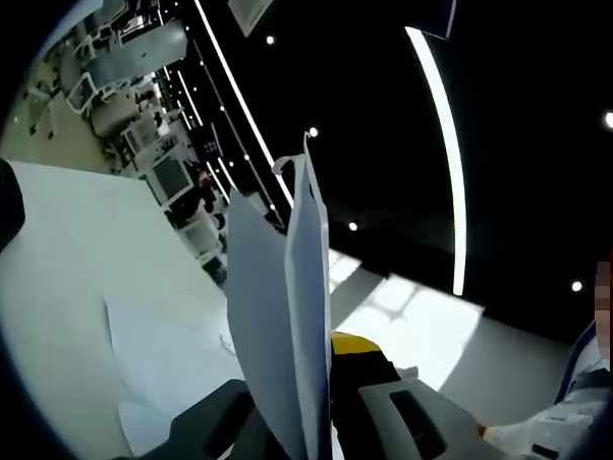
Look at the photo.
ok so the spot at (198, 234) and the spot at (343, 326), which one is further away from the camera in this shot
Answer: The spot at (343, 326)
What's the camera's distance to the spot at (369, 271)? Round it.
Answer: Approximately 12 feet
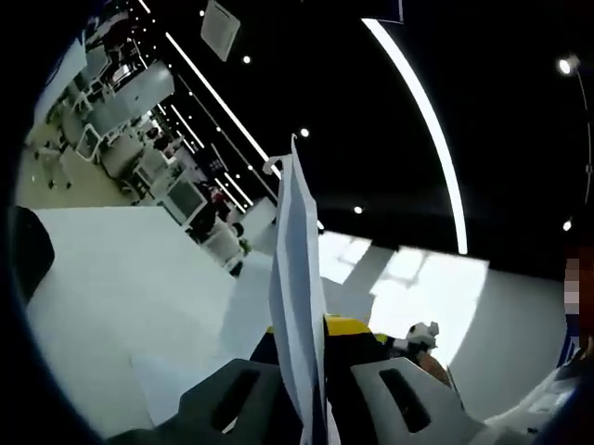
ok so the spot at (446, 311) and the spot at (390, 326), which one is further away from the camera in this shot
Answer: The spot at (390, 326)
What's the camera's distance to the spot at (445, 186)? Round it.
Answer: Approximately 7 feet
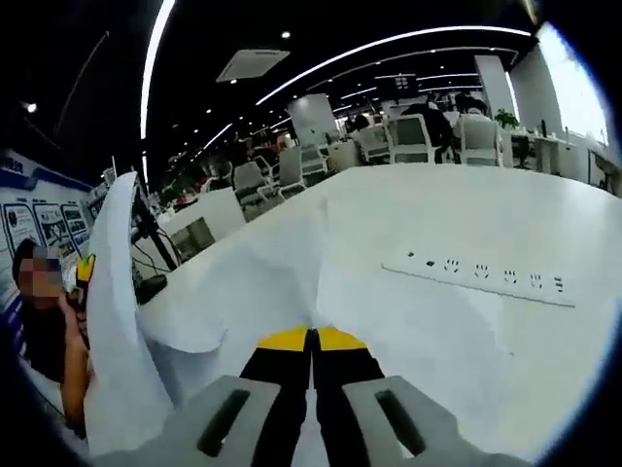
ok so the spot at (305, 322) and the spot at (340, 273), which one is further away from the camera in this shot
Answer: The spot at (340, 273)
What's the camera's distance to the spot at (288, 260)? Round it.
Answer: Approximately 1 foot
